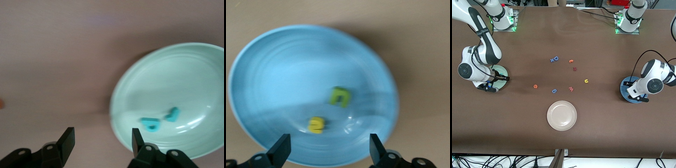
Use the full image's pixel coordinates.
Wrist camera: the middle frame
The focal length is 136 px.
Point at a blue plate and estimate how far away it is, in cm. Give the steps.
Pixel: (296, 70)
Endpoints: (237, 55), (389, 135)
Size in pixels = sqrt((389 - 237)^2 + (135 - 55)^2) = 172 px
True size: about 19.0 cm
Depth = focal length * true size / size in pixels = 136 * 19.0 / 172 = 15.0 cm
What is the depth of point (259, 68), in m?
0.157
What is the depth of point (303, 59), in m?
0.155
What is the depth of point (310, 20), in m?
0.141
